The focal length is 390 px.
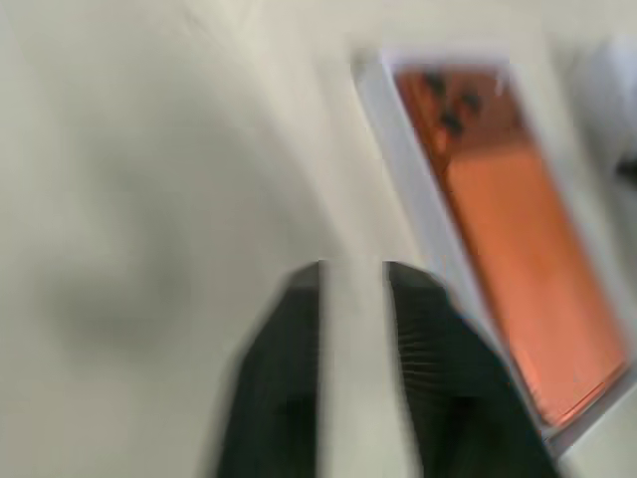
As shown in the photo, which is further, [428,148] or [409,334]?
[428,148]

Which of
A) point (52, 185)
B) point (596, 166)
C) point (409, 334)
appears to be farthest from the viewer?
point (596, 166)

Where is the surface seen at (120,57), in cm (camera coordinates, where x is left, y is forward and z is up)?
(6.6, 12.9, 6.1)

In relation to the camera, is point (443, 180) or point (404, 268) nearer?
point (404, 268)

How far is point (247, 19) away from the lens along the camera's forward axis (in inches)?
6.14

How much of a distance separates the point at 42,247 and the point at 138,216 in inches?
1.02

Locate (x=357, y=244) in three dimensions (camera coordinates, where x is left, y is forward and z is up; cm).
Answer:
(-1.5, 14.8, -0.1)

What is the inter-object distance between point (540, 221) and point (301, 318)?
14.7 centimetres

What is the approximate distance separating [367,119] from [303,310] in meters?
0.116

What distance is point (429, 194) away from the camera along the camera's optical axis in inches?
6.04

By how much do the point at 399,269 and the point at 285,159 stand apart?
72 millimetres

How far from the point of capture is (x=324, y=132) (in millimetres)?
157

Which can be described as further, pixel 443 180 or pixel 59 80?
pixel 443 180

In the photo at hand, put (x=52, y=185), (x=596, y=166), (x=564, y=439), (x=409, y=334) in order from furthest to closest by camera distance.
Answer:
(x=596, y=166)
(x=564, y=439)
(x=52, y=185)
(x=409, y=334)

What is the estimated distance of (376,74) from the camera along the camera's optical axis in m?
0.161

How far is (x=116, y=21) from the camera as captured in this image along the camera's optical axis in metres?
0.132

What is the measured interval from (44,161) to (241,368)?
90 millimetres

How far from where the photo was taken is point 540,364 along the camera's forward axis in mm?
151

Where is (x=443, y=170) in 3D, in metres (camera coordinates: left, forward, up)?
(-0.049, 0.156, 0.028)

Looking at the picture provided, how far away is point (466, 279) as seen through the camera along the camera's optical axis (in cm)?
14.9

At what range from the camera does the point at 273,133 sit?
5.74 inches

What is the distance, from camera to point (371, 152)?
0.165 meters
